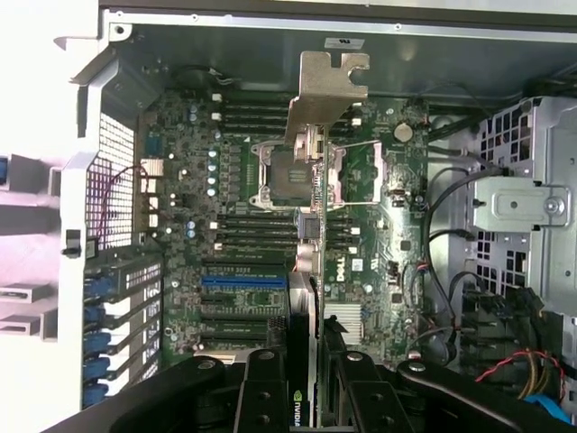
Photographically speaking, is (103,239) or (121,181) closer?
(103,239)

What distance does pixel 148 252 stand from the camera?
14.38 inches

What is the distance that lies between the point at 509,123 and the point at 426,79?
3.72 inches

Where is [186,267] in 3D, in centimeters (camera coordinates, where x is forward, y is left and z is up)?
(38.6, 11.1, -5.1)

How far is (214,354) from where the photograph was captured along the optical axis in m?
0.38

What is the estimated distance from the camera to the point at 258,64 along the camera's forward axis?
0.32 m

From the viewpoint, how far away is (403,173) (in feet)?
1.27

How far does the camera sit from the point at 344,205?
0.39m

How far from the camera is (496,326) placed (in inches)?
12.49

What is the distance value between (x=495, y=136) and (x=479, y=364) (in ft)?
0.76

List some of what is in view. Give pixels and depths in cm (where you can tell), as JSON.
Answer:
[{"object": "CPU socket", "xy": [270, 175], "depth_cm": 38.4}, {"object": "gpu", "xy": [312, 271]}]

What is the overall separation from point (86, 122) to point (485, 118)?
38.9 centimetres

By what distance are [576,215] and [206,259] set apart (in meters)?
0.35

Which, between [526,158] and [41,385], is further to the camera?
[41,385]

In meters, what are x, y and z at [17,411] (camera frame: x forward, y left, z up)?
(0.396, 0.304, -0.215)

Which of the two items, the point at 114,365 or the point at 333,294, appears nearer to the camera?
the point at 114,365

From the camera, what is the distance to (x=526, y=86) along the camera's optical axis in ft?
1.13

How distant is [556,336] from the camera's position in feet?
1.00
